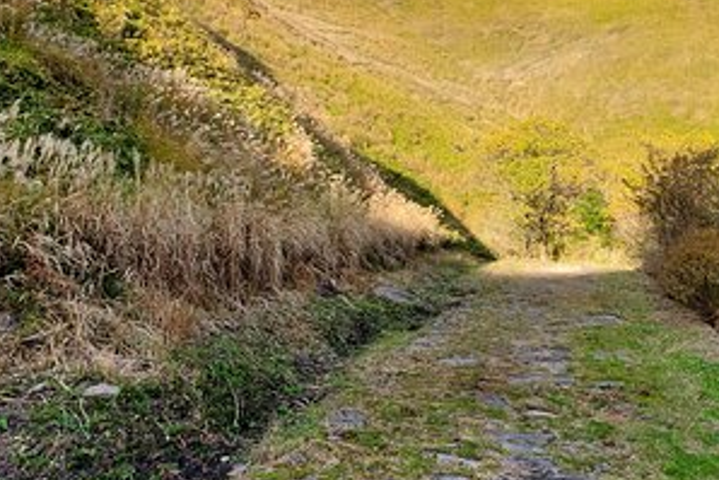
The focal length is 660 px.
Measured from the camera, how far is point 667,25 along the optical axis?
48.5 m

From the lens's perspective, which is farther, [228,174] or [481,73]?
[481,73]

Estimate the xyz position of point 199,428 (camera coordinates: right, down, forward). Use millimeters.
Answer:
(-853, 1007, 3621)

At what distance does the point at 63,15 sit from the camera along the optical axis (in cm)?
969

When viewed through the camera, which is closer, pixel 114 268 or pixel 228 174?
pixel 114 268

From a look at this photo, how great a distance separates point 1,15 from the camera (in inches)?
303

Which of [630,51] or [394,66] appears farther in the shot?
[630,51]

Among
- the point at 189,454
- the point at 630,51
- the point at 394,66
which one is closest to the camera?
the point at 189,454

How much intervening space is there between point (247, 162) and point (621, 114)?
36.6 m

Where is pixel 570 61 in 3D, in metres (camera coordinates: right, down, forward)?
(15.50, -13.08, 47.47)

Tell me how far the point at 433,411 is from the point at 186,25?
12.5 metres

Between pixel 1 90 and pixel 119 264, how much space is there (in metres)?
2.62

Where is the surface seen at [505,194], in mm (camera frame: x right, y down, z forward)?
(4467, -1410, 19882)

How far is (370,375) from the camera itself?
201 inches

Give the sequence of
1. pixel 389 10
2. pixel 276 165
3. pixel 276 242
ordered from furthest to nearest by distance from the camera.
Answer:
pixel 389 10, pixel 276 165, pixel 276 242

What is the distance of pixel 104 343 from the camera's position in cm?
392

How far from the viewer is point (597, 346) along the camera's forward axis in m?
6.48

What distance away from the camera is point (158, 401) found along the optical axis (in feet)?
12.0

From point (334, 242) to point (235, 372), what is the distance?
3.69m

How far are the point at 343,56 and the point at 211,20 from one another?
1240 centimetres

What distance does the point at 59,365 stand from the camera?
11.7 feet

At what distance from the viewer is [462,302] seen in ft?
30.0

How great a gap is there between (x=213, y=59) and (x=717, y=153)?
10495mm
